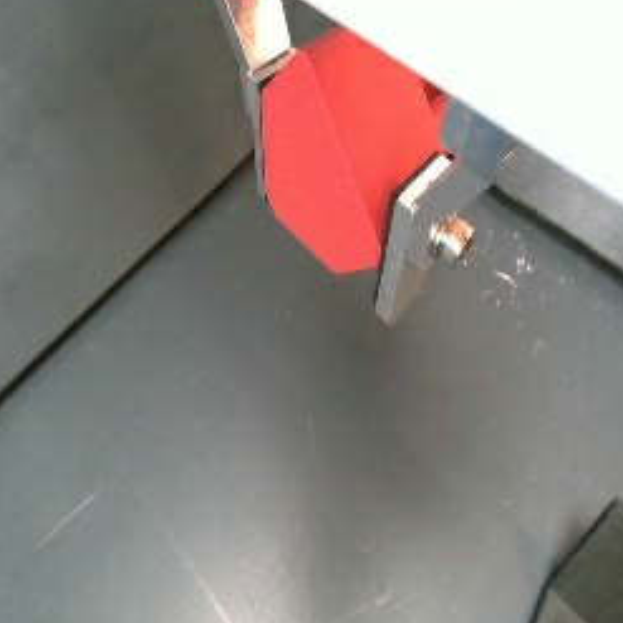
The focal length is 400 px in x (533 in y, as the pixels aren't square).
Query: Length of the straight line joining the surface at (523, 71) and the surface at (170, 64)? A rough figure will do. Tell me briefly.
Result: About 236 millimeters apart.
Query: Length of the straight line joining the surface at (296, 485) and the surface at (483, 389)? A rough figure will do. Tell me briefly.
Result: About 108 millimeters apart.
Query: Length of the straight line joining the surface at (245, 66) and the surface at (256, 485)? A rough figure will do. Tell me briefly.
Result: About 142 millimeters apart.
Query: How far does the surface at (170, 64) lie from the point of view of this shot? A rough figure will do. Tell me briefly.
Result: 245 millimeters from the camera.
